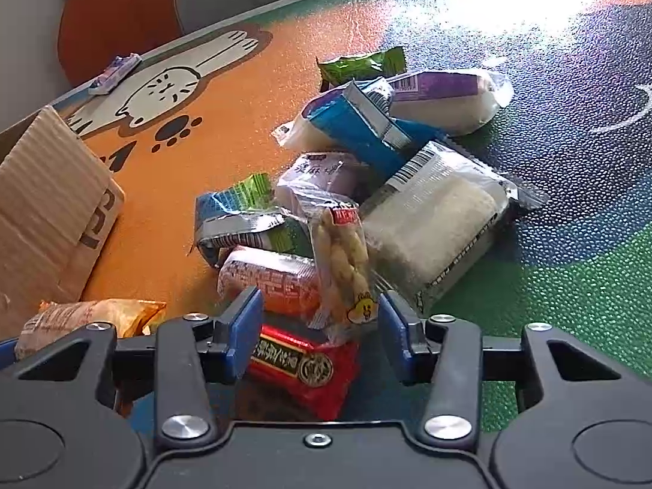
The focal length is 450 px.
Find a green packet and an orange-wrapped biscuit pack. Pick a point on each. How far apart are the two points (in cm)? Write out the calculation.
Green packet: at (376, 66), depth ~ 27.5 cm
Orange-wrapped biscuit pack: at (286, 281), depth ~ 19.5 cm
Offset across the image ~ 12.9 cm
Depth offset = 27.5 - 19.5 = 8.0 cm
Straight-line distance = sqrt(offset across the image**2 + depth offset**2) = sqrt(12.9**2 + 8.0**2) = 15.2 cm
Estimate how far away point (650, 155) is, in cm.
18.0
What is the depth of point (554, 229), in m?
0.181
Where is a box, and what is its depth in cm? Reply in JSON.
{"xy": [16, 231], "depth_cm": 22.3}
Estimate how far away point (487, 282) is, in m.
0.178
